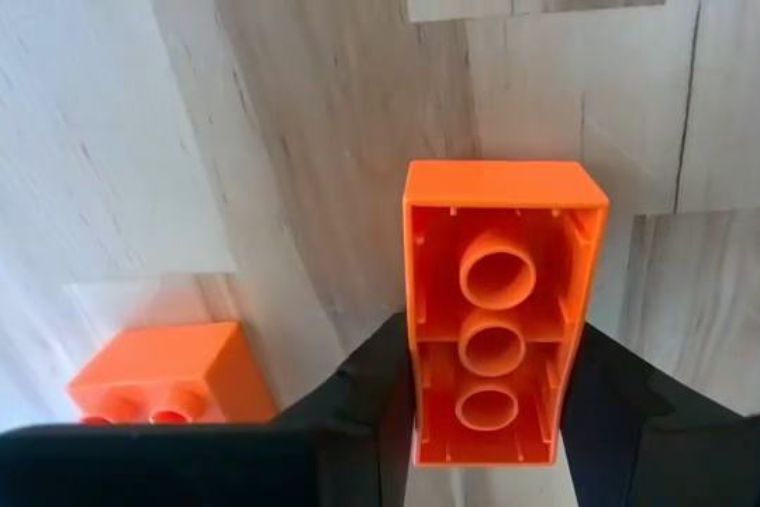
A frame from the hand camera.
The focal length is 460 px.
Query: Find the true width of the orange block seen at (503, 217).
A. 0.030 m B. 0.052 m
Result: A. 0.030 m
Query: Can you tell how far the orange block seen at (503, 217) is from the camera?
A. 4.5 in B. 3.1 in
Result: B. 3.1 in
